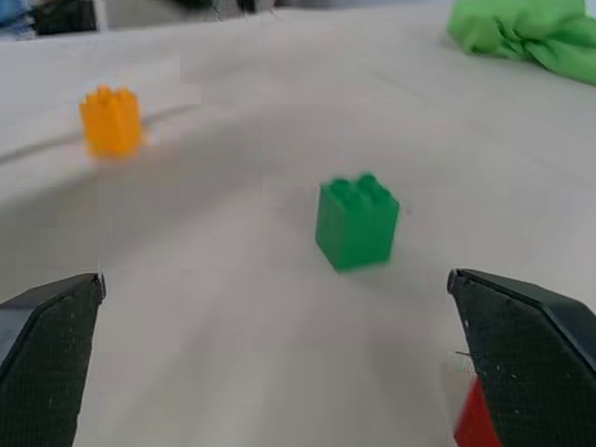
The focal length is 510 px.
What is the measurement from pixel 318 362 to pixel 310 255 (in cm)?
7.8

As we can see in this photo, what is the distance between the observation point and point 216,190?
342 millimetres

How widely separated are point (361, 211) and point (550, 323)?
0.184m

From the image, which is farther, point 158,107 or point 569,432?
point 158,107

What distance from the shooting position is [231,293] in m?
0.257

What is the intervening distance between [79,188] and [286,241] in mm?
152

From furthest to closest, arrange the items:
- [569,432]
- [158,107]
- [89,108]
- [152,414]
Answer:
[158,107] > [89,108] > [152,414] > [569,432]

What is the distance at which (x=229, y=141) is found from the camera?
0.406 metres

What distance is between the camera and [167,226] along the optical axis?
0.305m

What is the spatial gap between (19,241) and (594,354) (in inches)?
11.72

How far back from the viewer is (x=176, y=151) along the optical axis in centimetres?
38.8

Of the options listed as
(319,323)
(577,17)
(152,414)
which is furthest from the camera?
(577,17)

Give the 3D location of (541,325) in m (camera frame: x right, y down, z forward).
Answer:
(0.035, 0.015, 0.076)

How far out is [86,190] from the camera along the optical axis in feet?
1.104

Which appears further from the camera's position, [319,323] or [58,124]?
[58,124]

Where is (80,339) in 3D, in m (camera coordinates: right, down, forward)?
(-0.038, 0.020, 0.085)

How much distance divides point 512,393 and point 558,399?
1.1 centimetres

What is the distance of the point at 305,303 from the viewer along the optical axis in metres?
0.254

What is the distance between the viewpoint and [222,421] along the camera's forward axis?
194mm

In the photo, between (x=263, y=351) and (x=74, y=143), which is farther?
(x=74, y=143)

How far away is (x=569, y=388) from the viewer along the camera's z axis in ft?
0.226

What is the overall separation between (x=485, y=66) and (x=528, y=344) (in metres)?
0.588

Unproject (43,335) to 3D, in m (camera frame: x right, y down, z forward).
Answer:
(-0.037, 0.016, 0.070)
